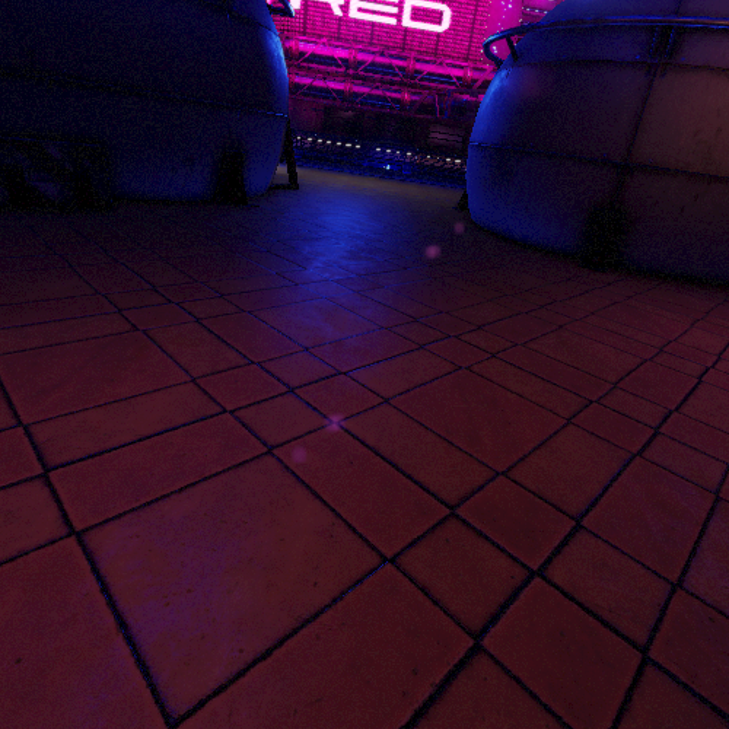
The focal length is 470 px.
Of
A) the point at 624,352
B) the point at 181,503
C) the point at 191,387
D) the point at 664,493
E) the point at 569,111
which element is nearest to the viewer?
the point at 181,503

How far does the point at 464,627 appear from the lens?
177 centimetres

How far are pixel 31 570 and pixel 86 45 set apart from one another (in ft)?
25.2

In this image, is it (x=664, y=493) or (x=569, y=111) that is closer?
(x=664, y=493)

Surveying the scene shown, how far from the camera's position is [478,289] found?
5711 millimetres

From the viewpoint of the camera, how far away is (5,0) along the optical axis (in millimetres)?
6196

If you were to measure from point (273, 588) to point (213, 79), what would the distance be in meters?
8.44

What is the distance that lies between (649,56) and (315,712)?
9.08 m

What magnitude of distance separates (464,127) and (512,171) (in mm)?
39733

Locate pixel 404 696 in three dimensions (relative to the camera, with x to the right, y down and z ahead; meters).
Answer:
(0.13, 1.03, 1.56)

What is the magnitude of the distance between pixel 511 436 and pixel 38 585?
7.74ft

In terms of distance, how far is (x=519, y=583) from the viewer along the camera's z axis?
1960 millimetres

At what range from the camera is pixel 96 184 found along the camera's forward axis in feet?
22.9

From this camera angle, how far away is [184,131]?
25.4 feet

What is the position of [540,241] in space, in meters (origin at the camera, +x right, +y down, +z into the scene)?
(3.42, -2.40, 8.68)

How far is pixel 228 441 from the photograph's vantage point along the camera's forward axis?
2.58 meters

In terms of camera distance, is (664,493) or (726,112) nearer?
(664,493)

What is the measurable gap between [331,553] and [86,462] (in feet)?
4.12

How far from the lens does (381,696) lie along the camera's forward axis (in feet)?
5.09

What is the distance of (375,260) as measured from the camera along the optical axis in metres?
6.38

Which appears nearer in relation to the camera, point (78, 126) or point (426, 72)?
point (78, 126)

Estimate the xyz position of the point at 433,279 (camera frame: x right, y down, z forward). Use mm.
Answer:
(904, -1112, 5878)

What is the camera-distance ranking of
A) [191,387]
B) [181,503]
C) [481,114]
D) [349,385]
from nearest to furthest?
1. [181,503]
2. [191,387]
3. [349,385]
4. [481,114]
